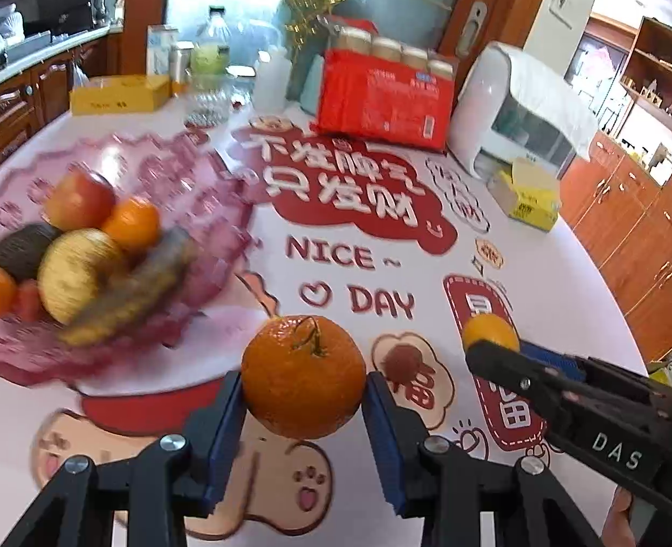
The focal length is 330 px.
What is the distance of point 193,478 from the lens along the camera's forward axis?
0.06 meters

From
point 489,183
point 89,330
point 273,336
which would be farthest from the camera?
point 489,183

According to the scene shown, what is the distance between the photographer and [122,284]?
17.4cm

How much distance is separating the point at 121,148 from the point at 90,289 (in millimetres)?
190

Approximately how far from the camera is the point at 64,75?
1.03 meters

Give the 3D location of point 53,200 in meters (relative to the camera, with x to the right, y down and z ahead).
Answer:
(-0.239, -0.070, 0.204)

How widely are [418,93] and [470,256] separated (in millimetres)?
333

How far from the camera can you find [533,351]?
6.41 inches

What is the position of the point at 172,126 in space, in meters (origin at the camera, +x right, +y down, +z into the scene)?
(-0.253, -0.241, 0.446)

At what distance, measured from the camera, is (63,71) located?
1.01 meters

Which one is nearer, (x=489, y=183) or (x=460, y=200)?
(x=460, y=200)

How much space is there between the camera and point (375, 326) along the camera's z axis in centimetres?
29.0

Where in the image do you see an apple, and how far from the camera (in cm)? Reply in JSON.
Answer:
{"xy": [81, 199], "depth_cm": 21.2}

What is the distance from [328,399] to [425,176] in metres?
0.52

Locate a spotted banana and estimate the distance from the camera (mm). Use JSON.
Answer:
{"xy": [129, 293], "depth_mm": 170}

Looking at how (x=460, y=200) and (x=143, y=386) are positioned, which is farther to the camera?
(x=460, y=200)

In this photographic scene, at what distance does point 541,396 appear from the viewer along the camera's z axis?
4.36 inches

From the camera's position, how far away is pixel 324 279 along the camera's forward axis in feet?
1.02

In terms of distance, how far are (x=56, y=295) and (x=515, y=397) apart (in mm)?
400

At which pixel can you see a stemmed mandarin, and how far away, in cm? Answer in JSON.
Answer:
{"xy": [302, 375], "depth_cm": 9.6}

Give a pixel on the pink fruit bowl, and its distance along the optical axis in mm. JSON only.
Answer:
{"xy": [193, 190], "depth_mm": 279}
